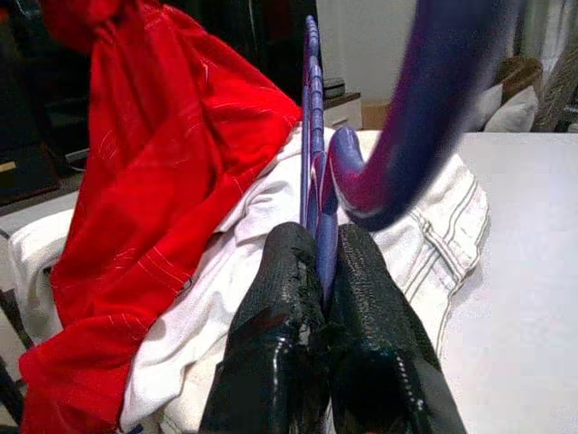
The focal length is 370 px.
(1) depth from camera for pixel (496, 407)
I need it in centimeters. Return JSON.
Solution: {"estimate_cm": 20.5}
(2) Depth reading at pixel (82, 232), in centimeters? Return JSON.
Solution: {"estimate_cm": 30.3}
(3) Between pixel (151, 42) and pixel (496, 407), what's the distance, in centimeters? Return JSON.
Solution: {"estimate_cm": 36.3}
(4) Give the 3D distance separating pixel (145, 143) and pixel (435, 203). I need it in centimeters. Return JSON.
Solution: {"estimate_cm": 26.3}
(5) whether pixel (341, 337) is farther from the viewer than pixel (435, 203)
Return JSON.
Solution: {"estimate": false}
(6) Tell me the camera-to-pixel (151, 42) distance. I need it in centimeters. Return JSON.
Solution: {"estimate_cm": 31.6}
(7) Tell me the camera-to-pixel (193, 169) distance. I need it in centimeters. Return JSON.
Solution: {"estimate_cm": 30.8}
